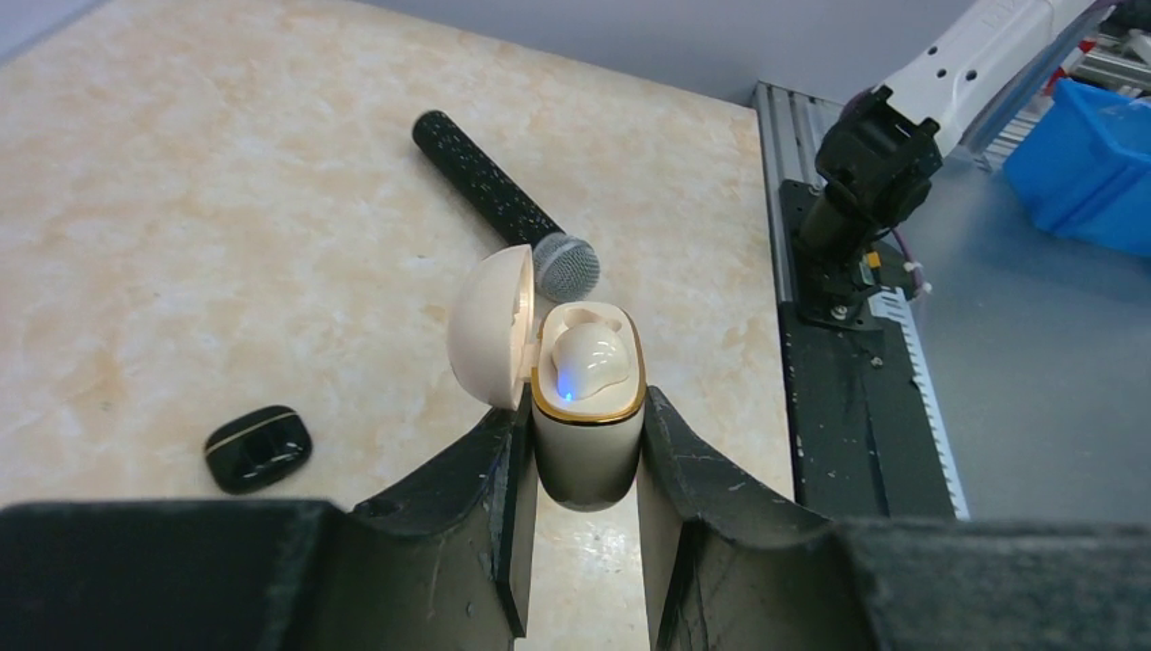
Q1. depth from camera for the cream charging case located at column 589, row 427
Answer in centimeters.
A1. 10.4 cm

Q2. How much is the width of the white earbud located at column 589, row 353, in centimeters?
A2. 1.4 cm

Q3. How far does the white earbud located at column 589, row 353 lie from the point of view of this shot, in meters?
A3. 0.109 m

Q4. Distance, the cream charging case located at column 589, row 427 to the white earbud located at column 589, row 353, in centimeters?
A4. 1.4 cm

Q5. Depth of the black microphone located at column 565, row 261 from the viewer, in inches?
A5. 17.1 in

